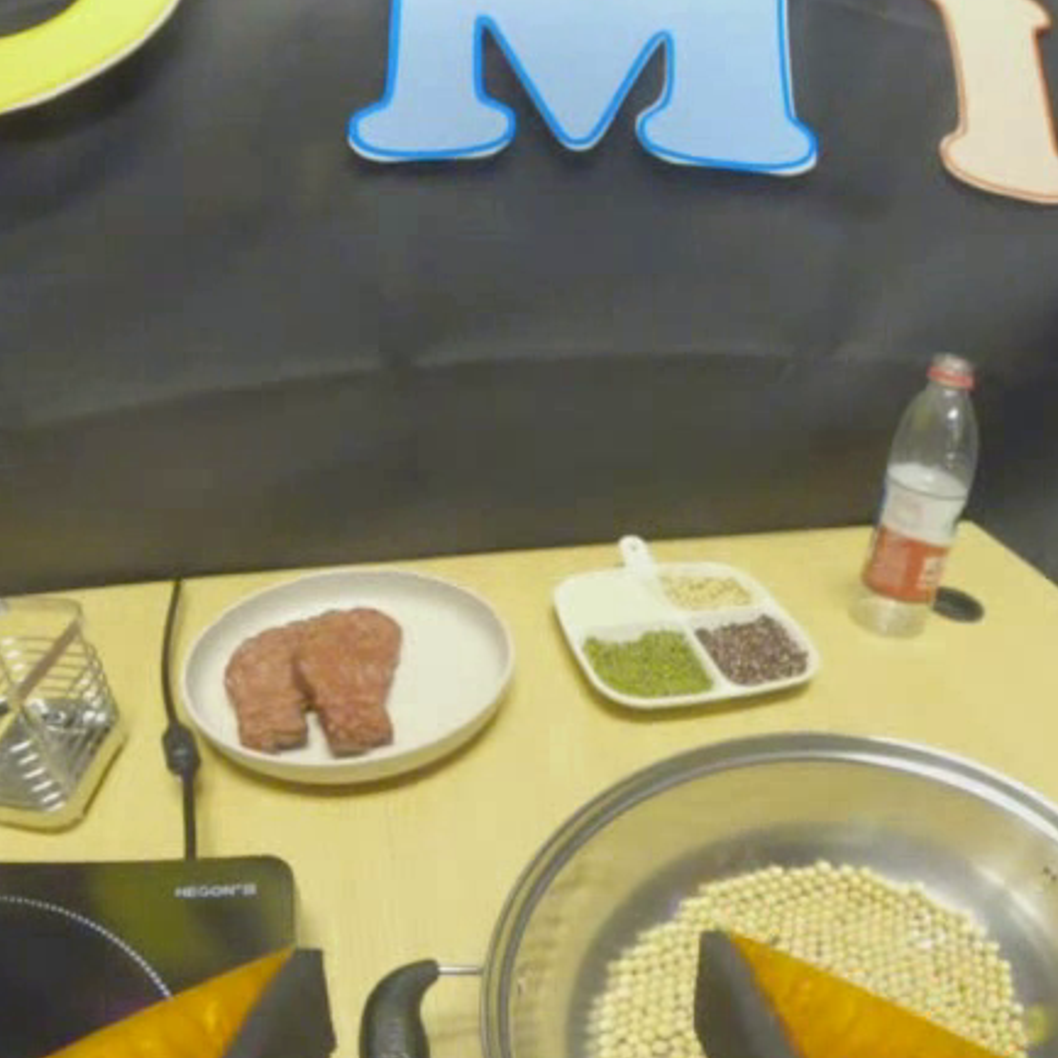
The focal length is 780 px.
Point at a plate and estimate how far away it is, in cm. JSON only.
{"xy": [458, 658], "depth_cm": 51.8}
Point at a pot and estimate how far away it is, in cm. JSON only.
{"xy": [783, 797], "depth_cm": 33.2}
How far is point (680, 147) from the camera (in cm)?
46.2
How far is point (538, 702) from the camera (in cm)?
49.1
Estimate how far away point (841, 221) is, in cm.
50.3
